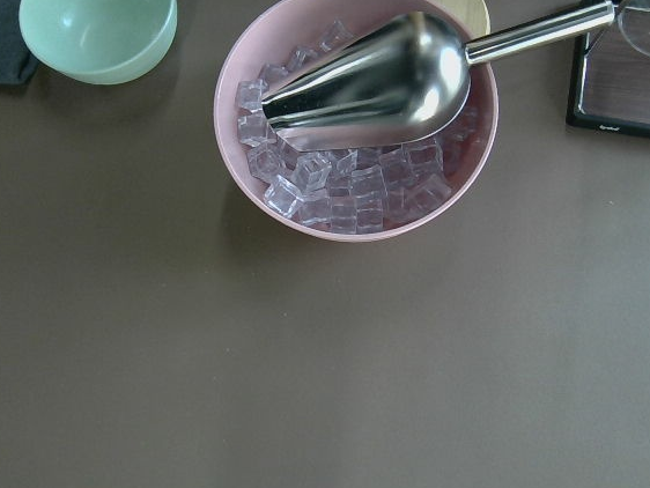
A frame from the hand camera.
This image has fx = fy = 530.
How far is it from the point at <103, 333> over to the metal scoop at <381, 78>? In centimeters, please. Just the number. 30.0
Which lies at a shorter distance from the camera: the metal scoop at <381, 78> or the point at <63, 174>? metal scoop at <381, 78>
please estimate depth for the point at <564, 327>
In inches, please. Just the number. 16.5
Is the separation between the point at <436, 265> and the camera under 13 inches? no
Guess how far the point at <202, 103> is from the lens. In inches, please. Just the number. 19.2
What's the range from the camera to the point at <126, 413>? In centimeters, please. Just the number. 42.7
